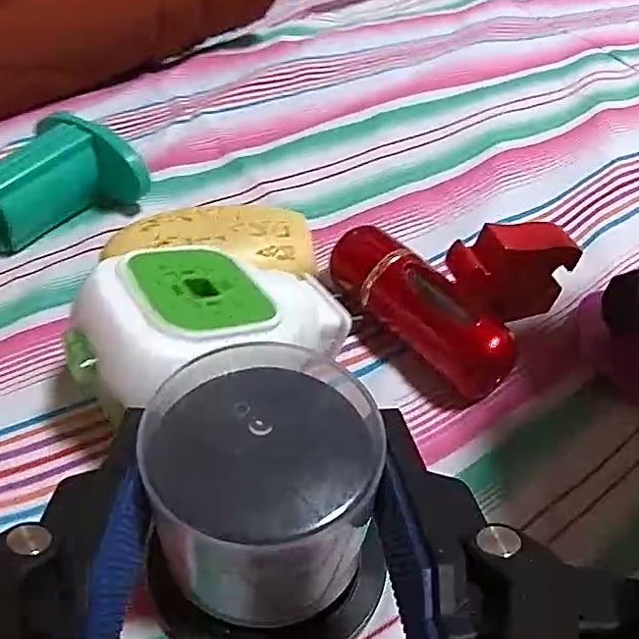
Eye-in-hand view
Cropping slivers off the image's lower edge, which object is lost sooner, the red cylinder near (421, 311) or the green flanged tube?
The red cylinder.
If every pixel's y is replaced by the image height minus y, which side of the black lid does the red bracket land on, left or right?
Right.
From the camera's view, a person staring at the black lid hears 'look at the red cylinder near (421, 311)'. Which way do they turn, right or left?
Right.
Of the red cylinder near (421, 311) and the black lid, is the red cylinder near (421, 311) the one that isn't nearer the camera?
Yes.
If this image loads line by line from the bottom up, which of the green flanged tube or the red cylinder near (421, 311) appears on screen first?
The red cylinder.
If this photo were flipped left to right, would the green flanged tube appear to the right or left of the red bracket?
Right.
